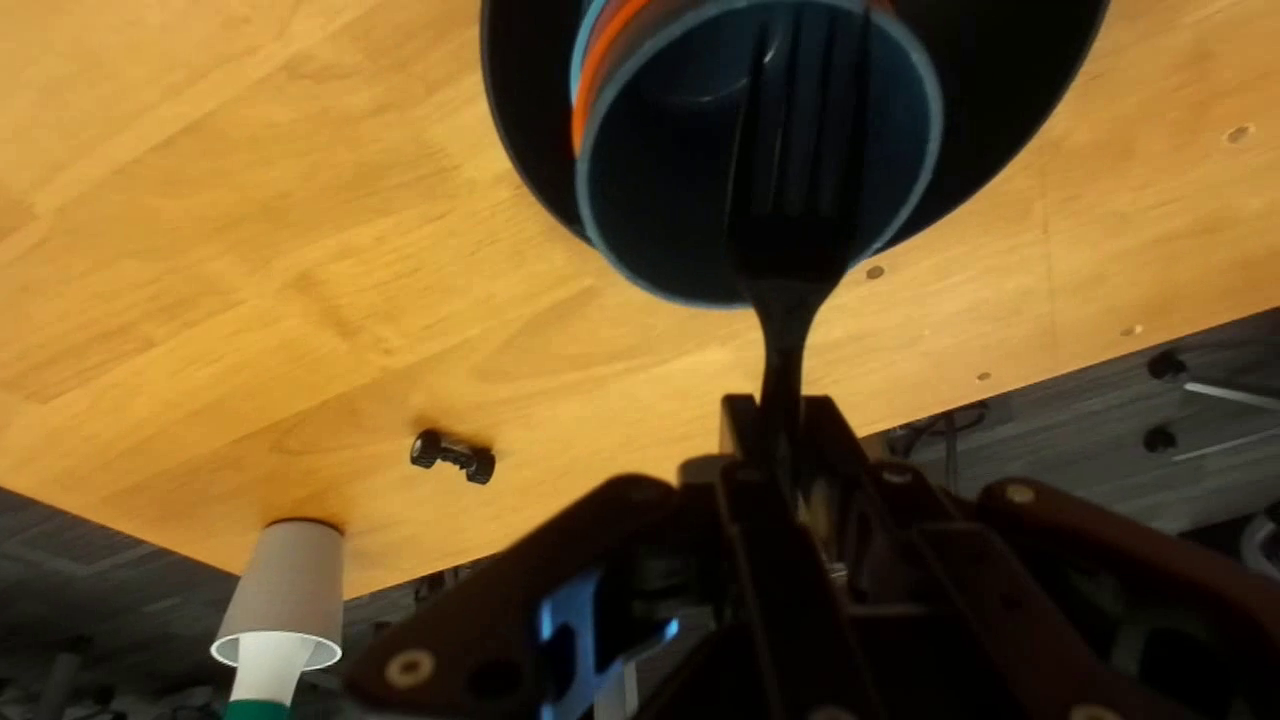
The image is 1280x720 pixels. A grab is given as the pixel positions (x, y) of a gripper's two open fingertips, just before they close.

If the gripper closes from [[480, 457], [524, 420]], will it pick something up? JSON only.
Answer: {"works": false, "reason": "finger_hits_object"}

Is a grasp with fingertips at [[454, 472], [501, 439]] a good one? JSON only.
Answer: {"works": true}

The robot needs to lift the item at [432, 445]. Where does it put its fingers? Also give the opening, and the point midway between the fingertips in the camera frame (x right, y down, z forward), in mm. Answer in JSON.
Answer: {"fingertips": [[438, 467], [477, 432]], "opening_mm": 47, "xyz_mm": [-114, 53, 451]}

